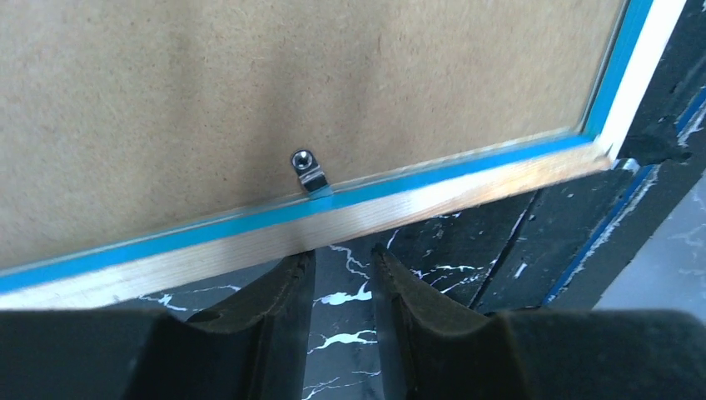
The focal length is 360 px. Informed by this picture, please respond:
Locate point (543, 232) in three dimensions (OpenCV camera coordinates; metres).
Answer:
(0.112, 0.017, 0.204)

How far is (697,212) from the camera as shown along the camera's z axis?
0.804ft

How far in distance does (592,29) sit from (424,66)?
0.223 feet

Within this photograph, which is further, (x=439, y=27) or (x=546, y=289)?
(x=546, y=289)

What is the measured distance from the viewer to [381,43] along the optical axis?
110mm

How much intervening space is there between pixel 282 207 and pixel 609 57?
5.47 inches

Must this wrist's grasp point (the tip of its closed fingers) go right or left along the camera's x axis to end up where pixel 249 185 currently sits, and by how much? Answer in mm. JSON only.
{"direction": "left", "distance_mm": 31}

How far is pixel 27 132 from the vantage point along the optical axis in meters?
0.09

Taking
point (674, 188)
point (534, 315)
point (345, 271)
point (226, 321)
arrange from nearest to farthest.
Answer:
point (534, 315) < point (226, 321) < point (345, 271) < point (674, 188)

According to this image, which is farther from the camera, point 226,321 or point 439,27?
point 439,27

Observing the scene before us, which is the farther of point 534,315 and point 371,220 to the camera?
point 371,220

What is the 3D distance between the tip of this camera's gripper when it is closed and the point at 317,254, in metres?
0.01

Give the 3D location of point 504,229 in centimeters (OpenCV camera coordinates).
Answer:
(8.2, 1.4, 18.7)

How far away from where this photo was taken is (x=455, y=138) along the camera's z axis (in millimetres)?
139

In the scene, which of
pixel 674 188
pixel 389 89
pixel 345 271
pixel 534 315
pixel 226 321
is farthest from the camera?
pixel 674 188

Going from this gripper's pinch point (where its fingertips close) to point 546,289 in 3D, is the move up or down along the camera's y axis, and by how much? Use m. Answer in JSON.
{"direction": "down", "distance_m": 0.040}

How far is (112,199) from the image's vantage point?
11.1 centimetres

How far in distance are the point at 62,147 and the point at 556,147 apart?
0.18 metres

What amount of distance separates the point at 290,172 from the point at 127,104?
0.170 ft

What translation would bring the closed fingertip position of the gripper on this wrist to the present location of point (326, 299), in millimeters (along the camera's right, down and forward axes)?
(-7, 28, 22)

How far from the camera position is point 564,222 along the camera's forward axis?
204 mm

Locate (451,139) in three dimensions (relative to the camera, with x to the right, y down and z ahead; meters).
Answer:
(0.040, -0.024, 0.138)

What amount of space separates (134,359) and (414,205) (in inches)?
4.78

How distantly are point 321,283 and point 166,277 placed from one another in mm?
65

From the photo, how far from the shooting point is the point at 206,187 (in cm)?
11.9

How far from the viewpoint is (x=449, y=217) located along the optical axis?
166 mm

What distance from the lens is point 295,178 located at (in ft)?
0.42
